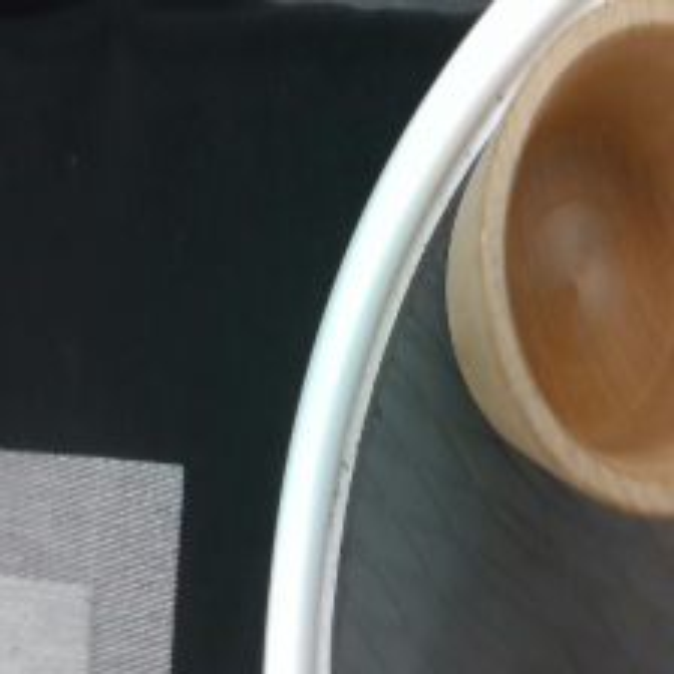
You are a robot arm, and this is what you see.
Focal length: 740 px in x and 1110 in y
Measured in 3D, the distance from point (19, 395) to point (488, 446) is 28.0 cm.
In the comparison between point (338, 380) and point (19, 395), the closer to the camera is point (338, 380).
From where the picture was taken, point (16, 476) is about 38.2 cm away.
